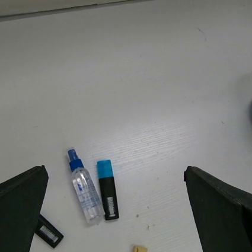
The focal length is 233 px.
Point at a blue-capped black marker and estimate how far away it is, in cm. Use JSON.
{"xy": [107, 190], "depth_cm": 40.6}
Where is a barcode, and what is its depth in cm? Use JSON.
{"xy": [48, 231], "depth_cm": 37.2}
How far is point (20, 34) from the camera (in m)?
0.509
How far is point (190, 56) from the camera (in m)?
0.547
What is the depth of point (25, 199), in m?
0.118
